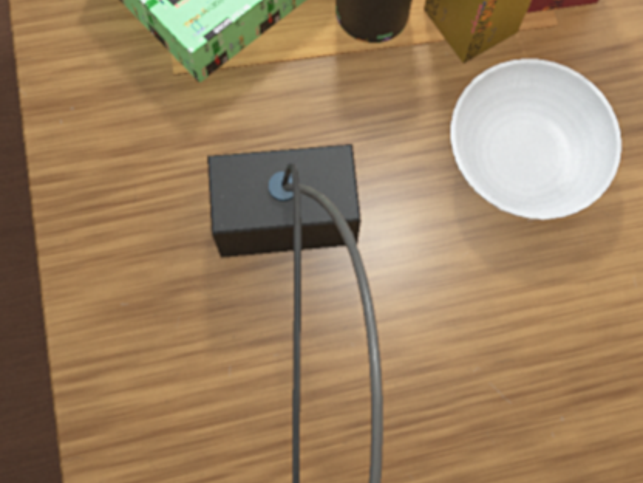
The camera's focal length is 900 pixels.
The distance from the camera to the point at [577, 79] is 82.4 cm.
Looking through the camera, the point at [350, 10] is about 83.1 cm away.
In this image, the depth of the point at [47, 0] is roughly 89.2 cm.
The picture puts the point at [184, 37] at a depth of 81.1 cm.
From the viewpoint of this photo, the point at [360, 92] is 86.6 cm away.
